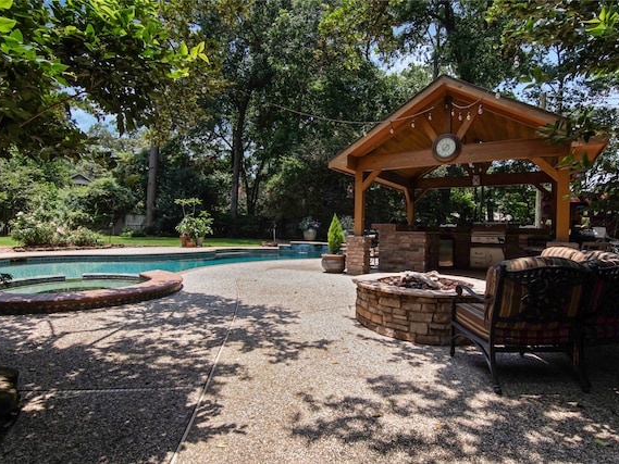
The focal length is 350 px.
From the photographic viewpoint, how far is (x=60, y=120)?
3556mm

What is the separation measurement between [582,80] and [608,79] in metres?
1.42

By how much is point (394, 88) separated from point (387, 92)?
0.95m

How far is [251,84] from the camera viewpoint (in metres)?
24.8

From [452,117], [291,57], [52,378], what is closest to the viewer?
[52,378]

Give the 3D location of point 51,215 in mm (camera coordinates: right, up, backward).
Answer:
(-10303, 654, -14378)

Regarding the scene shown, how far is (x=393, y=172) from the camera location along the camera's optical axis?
10374 millimetres

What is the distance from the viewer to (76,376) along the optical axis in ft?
10.2

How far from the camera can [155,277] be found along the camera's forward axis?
7382 mm

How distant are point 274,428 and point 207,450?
44 centimetres

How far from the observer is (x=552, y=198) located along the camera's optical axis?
33.2ft

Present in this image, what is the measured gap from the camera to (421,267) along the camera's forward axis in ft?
27.8

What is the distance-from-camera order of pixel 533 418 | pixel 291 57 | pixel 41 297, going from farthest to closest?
pixel 291 57 > pixel 41 297 > pixel 533 418

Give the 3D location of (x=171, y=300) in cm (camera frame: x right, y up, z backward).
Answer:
(-237, -118, -613)

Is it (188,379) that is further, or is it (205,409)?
(188,379)

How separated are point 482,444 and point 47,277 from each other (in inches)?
371

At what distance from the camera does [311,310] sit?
18.1 feet

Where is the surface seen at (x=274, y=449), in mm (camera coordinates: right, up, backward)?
(-205, -1292, -2098)

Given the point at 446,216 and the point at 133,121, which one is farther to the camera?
the point at 446,216

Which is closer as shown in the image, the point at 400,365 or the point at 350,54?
the point at 400,365

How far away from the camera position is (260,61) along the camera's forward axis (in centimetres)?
2339

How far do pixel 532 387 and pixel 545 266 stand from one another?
1068 millimetres

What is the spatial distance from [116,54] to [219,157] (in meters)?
27.6
